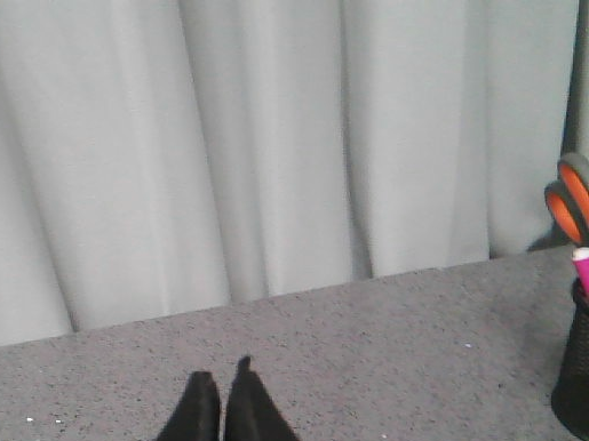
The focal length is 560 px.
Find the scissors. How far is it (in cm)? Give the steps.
Pixel: (567, 194)
Opposite edges: (566, 153), (566, 234)
Size in pixels = 234 - 153 = 81 px
Physical size ~ 5.6 cm
Depth = focal length * physical size / size in pixels = 560 * 5.6 / 81 = 38.7 cm
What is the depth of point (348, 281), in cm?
59.8
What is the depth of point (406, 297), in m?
0.555
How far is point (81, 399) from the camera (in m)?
0.465
